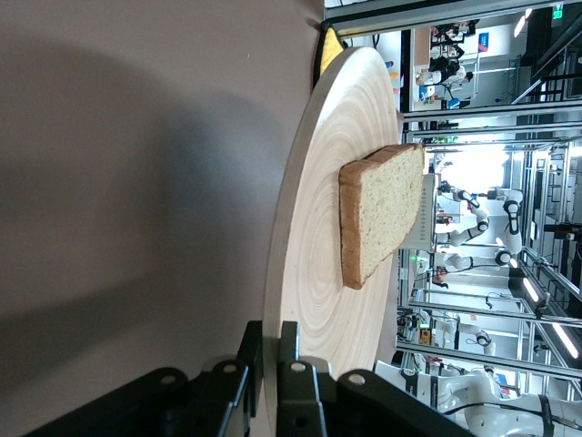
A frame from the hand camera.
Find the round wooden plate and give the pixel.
(322, 227)
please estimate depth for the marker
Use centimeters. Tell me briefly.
There isn't a marker in this view.
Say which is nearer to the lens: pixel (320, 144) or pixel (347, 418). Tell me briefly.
Pixel (347, 418) is the nearer one.
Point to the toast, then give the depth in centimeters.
(377, 213), 31.4cm
